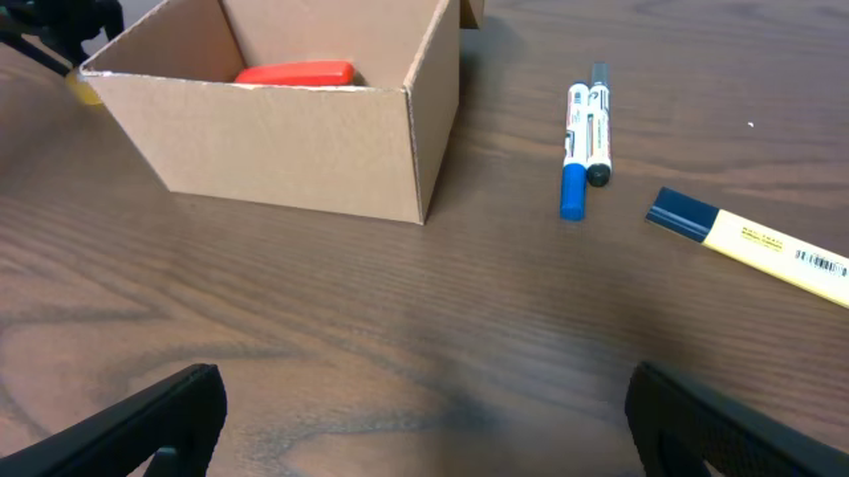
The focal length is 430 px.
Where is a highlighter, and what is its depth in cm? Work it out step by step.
Pixel: (803, 264)
Edge pixels: (746, 263), (763, 225)
Size in pixels = sqrt((763 - 746)^2 + (263 - 225)^2) = 42 px
Physical size ≈ 2.4 cm
Distance from the camera = focal length * physical size / size in pixels = 430 * 2.4 / 42 = 24.6 cm
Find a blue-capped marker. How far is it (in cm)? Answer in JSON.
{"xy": [573, 186], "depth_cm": 27.0}
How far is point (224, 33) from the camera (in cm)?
33.8
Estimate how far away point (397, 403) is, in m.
0.207
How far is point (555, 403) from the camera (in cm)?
20.2
